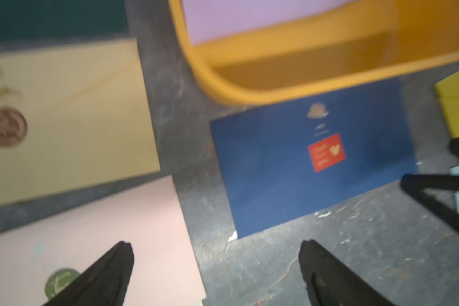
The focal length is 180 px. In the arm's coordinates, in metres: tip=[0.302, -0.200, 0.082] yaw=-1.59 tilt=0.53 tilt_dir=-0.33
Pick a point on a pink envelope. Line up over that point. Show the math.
Pink envelope: pixel (8, 264)
Spot straight below the gripper: (201, 205)
Error right in the picture ≈ -0.155 m
Error up in the picture ≈ -0.037 m
Picture right, in the arm's axes = (cos(yaw), sin(yaw)) = (cos(-1.59), sin(-1.59)) = (-0.019, -1.000)
Picture up, in the arm's axes = (-sin(yaw), cos(yaw)) = (1.000, -0.019)
Move = error right × picture right + error up × picture up = -0.155 × (-0.019, -1.000) + (-0.037) × (1.000, -0.019) = (-0.034, 0.156) m
Target = tip + move = (0.302, -0.200) + (-0.034, 0.156) = (0.268, -0.044) m
Length of the move = √((-0.034)² + 0.156²) = 0.160 m
Lined up to begin with (within 0.02 m)? 0.160 ≥ 0.02, so no
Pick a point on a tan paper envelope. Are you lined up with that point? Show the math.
Tan paper envelope: pixel (78, 95)
Spot straight below the gripper: (201, 205)
Error right in the picture ≈ -0.105 m
Error up in the picture ≈ 0.092 m
Picture right, in the arm's axes = (cos(yaw), sin(yaw)) = (cos(-1.59), sin(-1.59)) = (-0.019, -1.000)
Picture up, in the arm's axes = (-sin(yaw), cos(yaw)) = (1.000, -0.019)
Move = error right × picture right + error up × picture up = -0.105 × (-0.019, -1.000) + 0.092 × (1.000, -0.019) = (0.094, 0.103) m
Target = tip + move = (0.302, -0.200) + (0.094, 0.103) = (0.396, -0.097) m
Length of the move = √(0.094² + 0.103²) = 0.139 m
Lined up (within 0.02 m)? 0.139 ≥ 0.02, so no
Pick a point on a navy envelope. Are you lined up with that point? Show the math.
Navy envelope: pixel (277, 188)
Spot straight below the gripper: (201, 205)
Error right in the picture ≈ 0.076 m
Error up in the picture ≈ 0.012 m
Picture right, in the arm's axes = (cos(yaw), sin(yaw)) = (cos(-1.59), sin(-1.59)) = (-0.019, -1.000)
Picture up, in the arm's axes = (-sin(yaw), cos(yaw)) = (1.000, -0.019)
Move = error right × picture right + error up × picture up = 0.076 × (-0.019, -1.000) + 0.012 × (1.000, -0.019) = (0.011, -0.076) m
Target = tip + move = (0.302, -0.200) + (0.011, -0.076) = (0.313, -0.276) m
Length of the move = √(0.011² + (-0.076)²) = 0.077 m
Lined up (within 0.02 m)? 0.077 ≥ 0.02, so no
